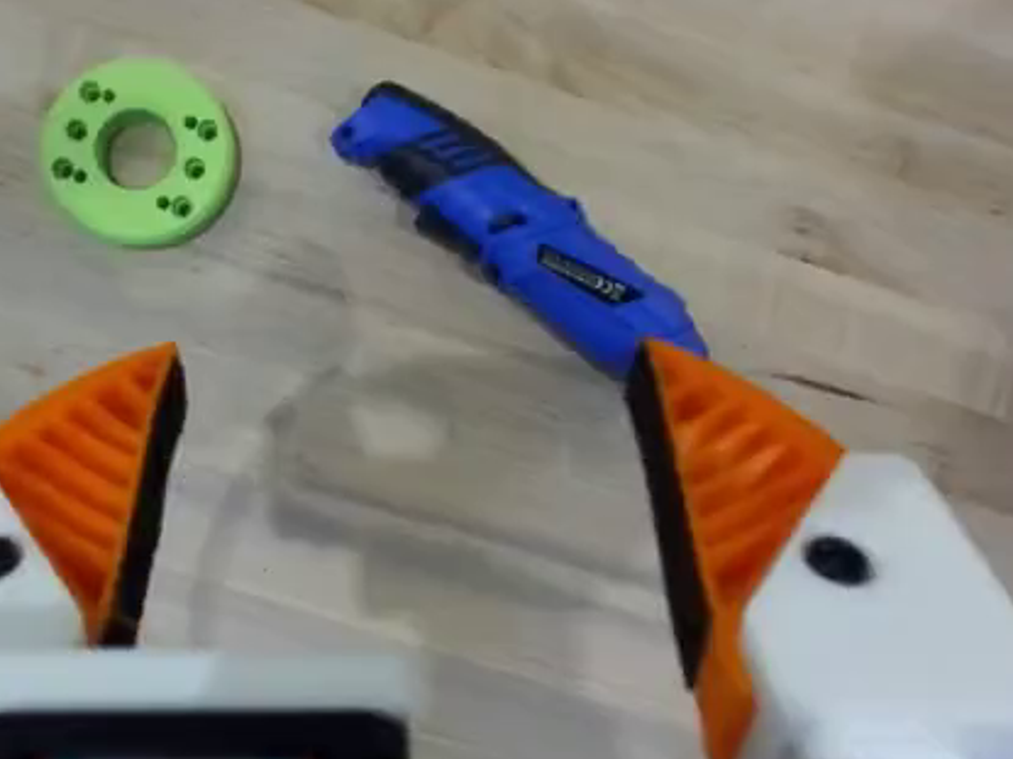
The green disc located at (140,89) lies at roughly 41.7 cm from the camera.
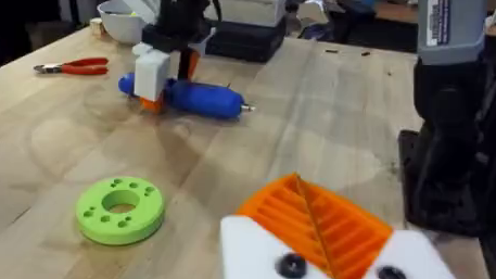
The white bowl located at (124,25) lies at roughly 79.8 cm from the camera.
